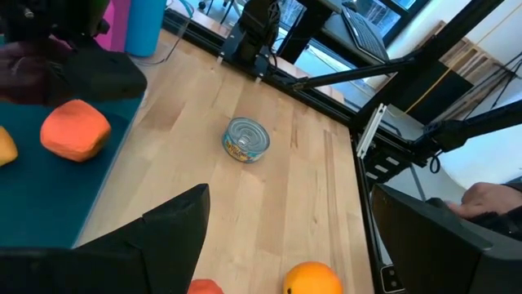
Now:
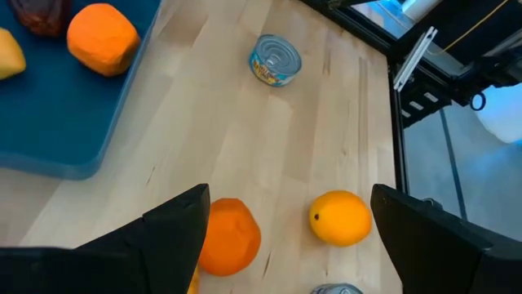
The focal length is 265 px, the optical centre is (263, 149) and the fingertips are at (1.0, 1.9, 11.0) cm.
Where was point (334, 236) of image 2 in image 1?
out of view
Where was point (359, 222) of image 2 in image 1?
[330, 293]
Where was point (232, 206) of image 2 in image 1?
[205, 287]
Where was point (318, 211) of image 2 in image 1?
[291, 285]
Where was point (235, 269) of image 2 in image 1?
out of view
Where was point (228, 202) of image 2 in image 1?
[201, 283]
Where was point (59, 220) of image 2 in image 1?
out of view
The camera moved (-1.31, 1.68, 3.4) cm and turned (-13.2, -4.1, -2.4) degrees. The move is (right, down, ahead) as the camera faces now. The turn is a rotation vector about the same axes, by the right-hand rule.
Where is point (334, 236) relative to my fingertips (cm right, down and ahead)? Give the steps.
Match in image 1: out of view, so can't triangulate
Depth ≈ 31.6 cm
Right of the camera = (x - centre x) × depth / focal length = (334 - 263) × 31.6 / 265 = 8.5 cm
Down from the camera = (y - centre y) × depth / focal length = (236 - 149) × 31.6 / 265 = 10.4 cm
Offset = (right, down, depth) - fingertips = (8.5, 10.4, 31.6) - (1.0, 1.9, 11.0) = (7.5, 8.5, 20.6) cm
Would closing now pinch that exact spot? no
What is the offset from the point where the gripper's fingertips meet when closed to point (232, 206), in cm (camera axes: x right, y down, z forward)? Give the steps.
Match in image 1: (205, 287)
Lens distortion: small
Without the rotation = (205, 287) rotated by (13.2, 4.1, 2.4) degrees = (225, 214)
Shift in y = 214 - 206 = 8 px, too small to triangulate
Depth ≈ 27.1 cm
Right of the camera = (x - centre x) × depth / focal length = (232 - 263) × 27.1 / 265 = -3.2 cm
Down from the camera = (y - centre y) × depth / focal length = (206 - 149) × 27.1 / 265 = 5.8 cm
Offset = (right, down, depth) - fingertips = (-3.2, 5.8, 27.1) - (1.0, 1.9, 11.0) = (-4.2, 3.9, 16.1) cm
Would closing now pinch that exact spot? no
